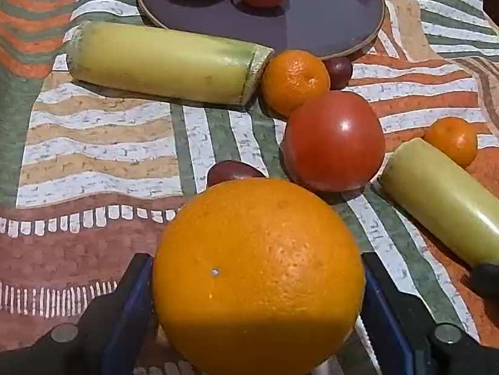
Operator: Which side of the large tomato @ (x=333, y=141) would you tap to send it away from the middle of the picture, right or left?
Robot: left
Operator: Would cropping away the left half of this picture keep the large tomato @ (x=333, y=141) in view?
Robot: yes
